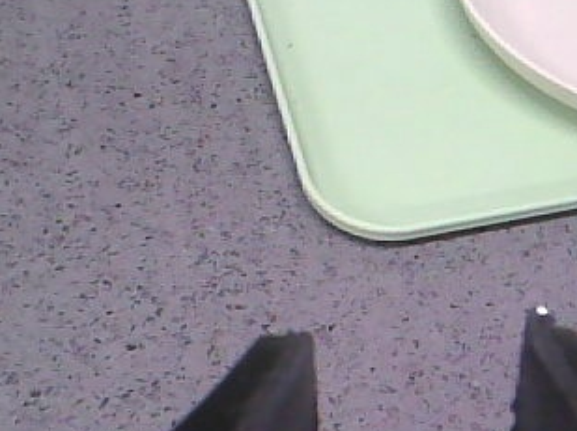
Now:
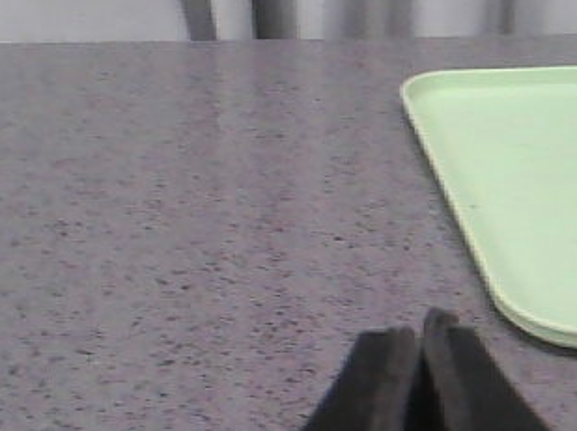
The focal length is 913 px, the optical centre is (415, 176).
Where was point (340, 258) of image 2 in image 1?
[139, 123]
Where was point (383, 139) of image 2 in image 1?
out of view
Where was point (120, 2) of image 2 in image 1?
out of view
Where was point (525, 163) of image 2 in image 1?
out of view
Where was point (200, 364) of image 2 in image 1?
out of view
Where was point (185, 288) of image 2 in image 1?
out of view
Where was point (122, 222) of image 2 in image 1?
out of view
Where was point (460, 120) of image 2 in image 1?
out of view
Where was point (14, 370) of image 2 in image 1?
out of view
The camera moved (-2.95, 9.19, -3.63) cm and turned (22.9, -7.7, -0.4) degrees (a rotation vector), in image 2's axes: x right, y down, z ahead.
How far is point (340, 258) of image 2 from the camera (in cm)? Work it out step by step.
In image 1: (139, 123)
Lens distortion: small
Corrected for the turn = (139, 123) rotated by (-22.9, 7.7, 0.4) degrees = (257, 495)
Shift in y = 495 - 258 = 237 px
Pixels from centre = 495 - 176 = 319 px
Depth = (focal length * move down - pixels from centre * move ahead) / shift = (913 * 9.19 - 319 * (-3.63)) / 237 = (8390.47 - (-1157.97)) / 237 = 9548.44 / 237 = 40.3 cm
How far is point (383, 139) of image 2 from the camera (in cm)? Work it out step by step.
In image 1: out of view, so can't triangulate
Depth by eye: about 51.2 cm
